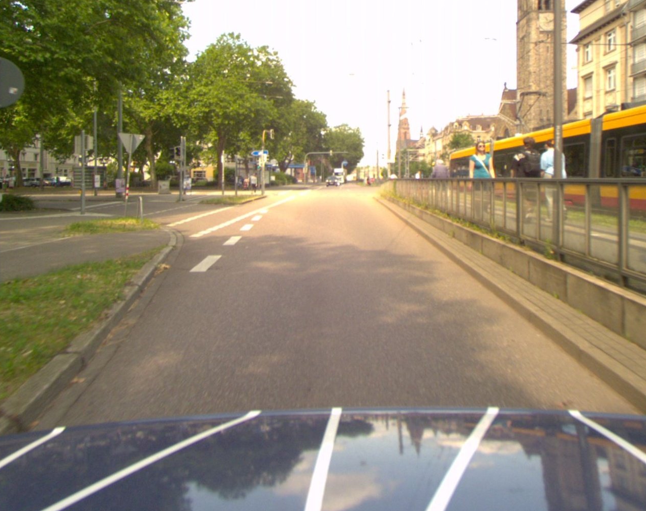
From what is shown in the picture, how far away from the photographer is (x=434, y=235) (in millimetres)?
11014

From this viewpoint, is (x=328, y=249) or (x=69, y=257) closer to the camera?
(x=69, y=257)

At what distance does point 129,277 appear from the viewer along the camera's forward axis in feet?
24.3

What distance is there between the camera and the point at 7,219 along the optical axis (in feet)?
59.4

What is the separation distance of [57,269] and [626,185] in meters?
14.4

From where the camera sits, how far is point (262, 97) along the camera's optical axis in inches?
2025

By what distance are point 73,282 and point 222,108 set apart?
4252cm

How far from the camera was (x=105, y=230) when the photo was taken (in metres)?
13.4

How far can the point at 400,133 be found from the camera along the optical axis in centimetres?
2189

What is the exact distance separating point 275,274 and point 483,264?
3416 millimetres

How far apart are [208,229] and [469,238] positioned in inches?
354

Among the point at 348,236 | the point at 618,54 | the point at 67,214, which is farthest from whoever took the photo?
the point at 618,54

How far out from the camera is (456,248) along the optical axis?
9132 millimetres

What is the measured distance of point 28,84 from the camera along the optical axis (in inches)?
966

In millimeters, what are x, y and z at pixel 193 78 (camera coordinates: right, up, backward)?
(-15146, 20616, -51655)

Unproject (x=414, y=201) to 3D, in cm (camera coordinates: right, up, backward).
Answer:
(318, 190, -1581)

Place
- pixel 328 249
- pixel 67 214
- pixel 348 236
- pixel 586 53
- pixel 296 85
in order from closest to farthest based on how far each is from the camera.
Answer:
pixel 328 249 → pixel 348 236 → pixel 67 214 → pixel 586 53 → pixel 296 85

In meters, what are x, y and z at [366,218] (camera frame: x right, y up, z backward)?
(1.58, 1.39, -16.94)

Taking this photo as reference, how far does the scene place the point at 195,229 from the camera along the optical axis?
14757mm

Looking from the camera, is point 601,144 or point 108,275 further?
point 601,144

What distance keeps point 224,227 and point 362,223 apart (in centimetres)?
454

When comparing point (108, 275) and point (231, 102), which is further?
point (231, 102)

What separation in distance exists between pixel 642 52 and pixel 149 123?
45.8 metres
